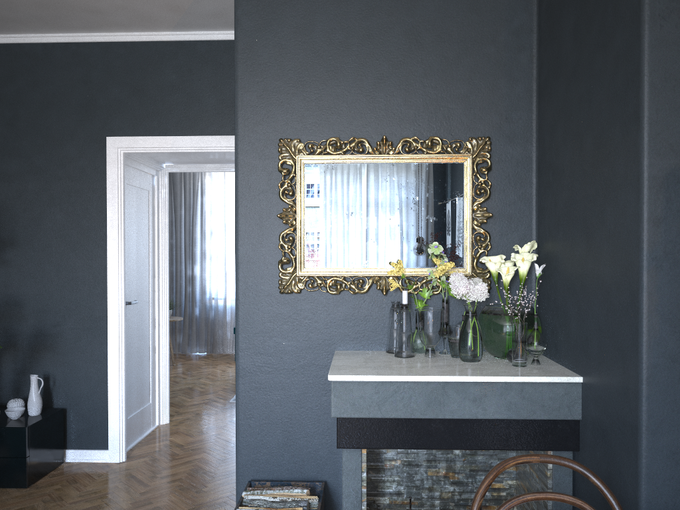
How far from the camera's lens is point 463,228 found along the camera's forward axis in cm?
290

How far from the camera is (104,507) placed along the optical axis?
3.38 metres

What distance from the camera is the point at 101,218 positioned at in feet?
13.6

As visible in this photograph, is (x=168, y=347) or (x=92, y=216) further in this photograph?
(x=168, y=347)

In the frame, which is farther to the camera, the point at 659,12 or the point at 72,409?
the point at 72,409

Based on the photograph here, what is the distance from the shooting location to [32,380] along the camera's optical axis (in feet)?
12.8

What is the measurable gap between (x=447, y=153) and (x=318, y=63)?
781mm

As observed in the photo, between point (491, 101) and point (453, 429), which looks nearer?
point (453, 429)

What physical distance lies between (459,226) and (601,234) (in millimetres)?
864

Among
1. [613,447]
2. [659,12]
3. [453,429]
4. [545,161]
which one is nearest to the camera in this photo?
[659,12]

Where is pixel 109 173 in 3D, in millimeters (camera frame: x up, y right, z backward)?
(631, -1600, -4094)

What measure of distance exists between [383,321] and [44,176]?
2751mm

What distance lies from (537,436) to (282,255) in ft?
4.64

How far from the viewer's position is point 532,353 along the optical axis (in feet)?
8.34

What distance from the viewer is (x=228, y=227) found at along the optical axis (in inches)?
342

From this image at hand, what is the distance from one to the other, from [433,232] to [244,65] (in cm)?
126

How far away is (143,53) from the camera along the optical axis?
4.11 m

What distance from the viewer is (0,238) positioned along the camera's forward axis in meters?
4.17

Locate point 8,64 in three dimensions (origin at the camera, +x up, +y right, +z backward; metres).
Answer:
(1.41, -2.34, -4.15)

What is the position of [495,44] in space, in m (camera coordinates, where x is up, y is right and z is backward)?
(1.08, 0.77, -2.90)

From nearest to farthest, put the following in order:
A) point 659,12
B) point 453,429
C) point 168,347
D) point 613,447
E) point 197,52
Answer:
point 659,12
point 613,447
point 453,429
point 197,52
point 168,347

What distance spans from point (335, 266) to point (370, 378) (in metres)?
0.75

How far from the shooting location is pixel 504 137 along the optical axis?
9.52ft
